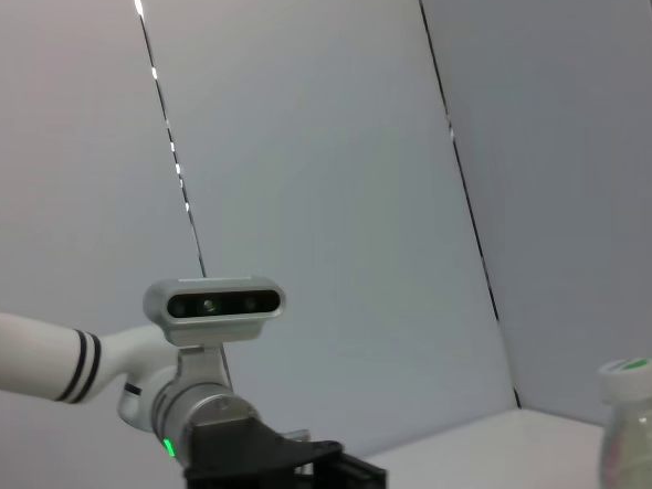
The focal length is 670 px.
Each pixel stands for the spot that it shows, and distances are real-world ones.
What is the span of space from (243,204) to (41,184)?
251mm

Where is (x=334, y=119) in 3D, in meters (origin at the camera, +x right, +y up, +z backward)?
(0.012, 0.176, -0.946)

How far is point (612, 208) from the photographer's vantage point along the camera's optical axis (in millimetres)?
717

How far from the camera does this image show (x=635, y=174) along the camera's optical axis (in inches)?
26.65

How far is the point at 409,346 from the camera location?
950 millimetres

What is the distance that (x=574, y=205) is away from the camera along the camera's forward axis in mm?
774

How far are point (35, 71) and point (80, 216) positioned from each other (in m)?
0.19

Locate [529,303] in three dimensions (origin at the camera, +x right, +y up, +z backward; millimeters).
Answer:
(275, -79, -900)

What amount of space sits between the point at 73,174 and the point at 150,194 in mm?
96

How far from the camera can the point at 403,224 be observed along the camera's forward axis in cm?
95.9

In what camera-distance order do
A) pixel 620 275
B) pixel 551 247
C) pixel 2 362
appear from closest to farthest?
pixel 2 362
pixel 620 275
pixel 551 247

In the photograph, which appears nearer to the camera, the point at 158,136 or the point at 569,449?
the point at 569,449

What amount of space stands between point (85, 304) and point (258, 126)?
1.063 feet

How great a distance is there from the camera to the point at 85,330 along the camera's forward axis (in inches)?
33.53

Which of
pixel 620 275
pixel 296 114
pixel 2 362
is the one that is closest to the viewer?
pixel 2 362

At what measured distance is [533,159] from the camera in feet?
2.70

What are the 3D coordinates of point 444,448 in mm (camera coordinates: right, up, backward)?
(154, -266, -869)

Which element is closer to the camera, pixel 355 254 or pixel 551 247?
pixel 551 247

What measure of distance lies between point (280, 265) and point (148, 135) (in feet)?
0.80

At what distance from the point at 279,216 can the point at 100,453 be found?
0.38 m

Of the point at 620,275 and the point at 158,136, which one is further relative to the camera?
the point at 158,136

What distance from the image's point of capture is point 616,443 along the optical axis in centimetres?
36.5

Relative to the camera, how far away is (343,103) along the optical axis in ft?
3.12
